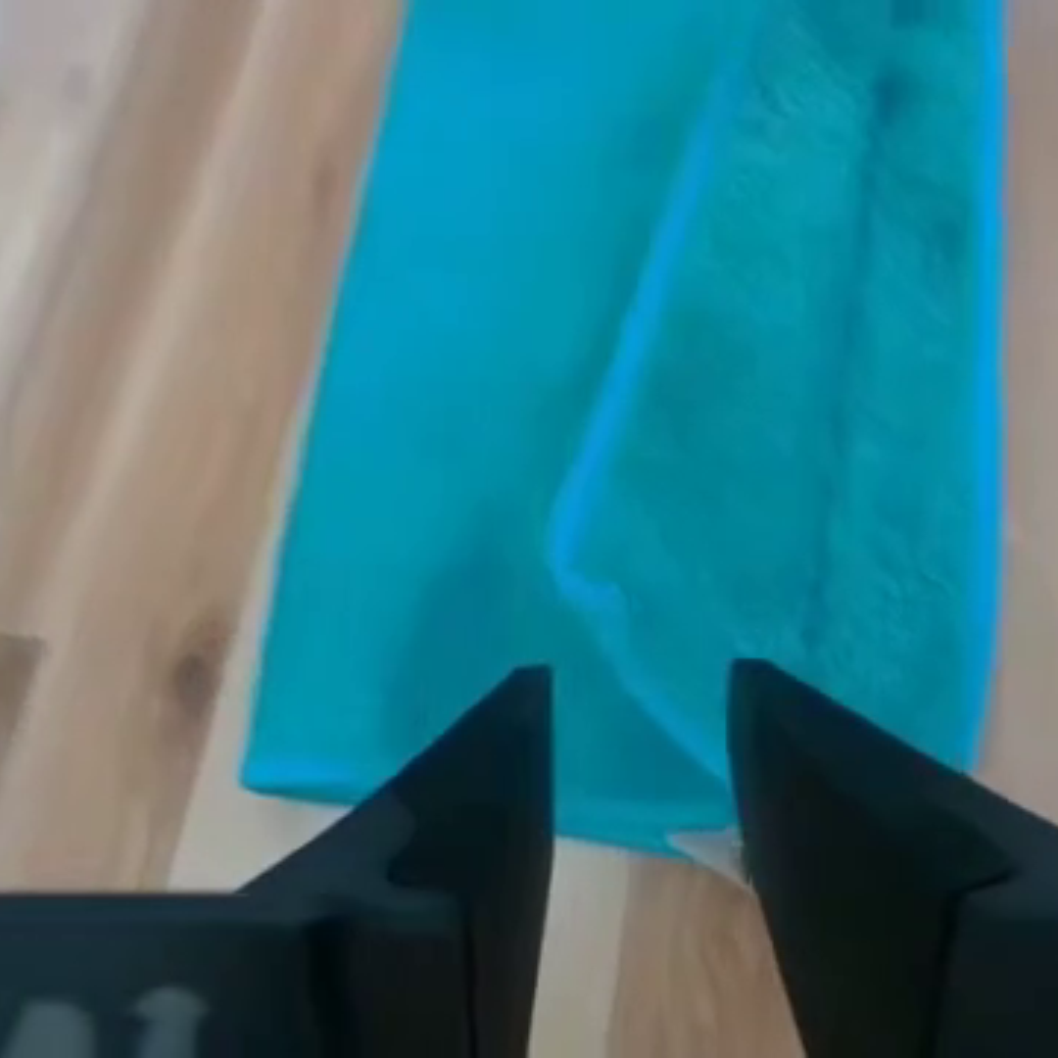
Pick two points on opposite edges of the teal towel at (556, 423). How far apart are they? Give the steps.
Real span ≈ 14.1 cm
Edge pixels: (312, 422), (994, 427)
Span in the image = sqrt((994 - 312)^2 + (427 - 422)^2) = 682 px
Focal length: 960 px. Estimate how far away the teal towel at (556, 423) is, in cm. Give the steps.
Depth = focal length * real span / span in the image = 960 * 14.1 / 682 = 19.8 cm
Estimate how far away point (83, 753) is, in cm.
19.4
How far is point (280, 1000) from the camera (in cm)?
3.6
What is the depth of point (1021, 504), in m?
0.178
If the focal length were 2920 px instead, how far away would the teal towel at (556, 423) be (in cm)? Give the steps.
Depth = focal length * real span / span in the image = 2920 * 14.1 / 682 = 60.4 cm
